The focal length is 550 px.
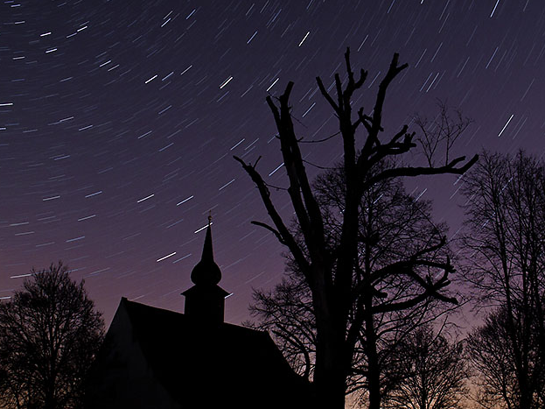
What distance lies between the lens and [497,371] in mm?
26881

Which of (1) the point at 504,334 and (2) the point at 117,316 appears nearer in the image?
(1) the point at 504,334

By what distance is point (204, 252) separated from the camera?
118ft

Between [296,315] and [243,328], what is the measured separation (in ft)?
47.4

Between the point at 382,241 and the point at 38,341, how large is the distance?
2217 centimetres

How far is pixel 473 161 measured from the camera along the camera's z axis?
11.2 meters

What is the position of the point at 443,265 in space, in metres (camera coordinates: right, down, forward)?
(3.46, 1.23, 10.92)

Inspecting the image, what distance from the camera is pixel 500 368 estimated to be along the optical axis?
25.0 m

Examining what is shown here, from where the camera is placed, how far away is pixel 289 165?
12.2 meters

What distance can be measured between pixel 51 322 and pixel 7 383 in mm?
4149

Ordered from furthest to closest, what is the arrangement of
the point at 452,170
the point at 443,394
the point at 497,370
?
the point at 443,394, the point at 497,370, the point at 452,170

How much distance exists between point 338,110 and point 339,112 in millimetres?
62

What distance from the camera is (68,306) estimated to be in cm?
3301

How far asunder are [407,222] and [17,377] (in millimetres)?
23088

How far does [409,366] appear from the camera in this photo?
20.6 m

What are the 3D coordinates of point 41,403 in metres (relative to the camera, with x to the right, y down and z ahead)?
(-12.79, 11.00, 30.13)

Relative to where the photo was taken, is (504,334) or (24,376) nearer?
(504,334)

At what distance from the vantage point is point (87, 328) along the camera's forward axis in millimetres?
32561

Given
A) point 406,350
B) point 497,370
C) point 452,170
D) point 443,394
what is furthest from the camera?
point 443,394

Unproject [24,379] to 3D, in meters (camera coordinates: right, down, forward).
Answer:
(-13.61, 9.59, 29.89)

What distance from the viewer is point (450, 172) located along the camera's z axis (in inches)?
460

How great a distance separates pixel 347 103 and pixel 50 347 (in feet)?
87.2
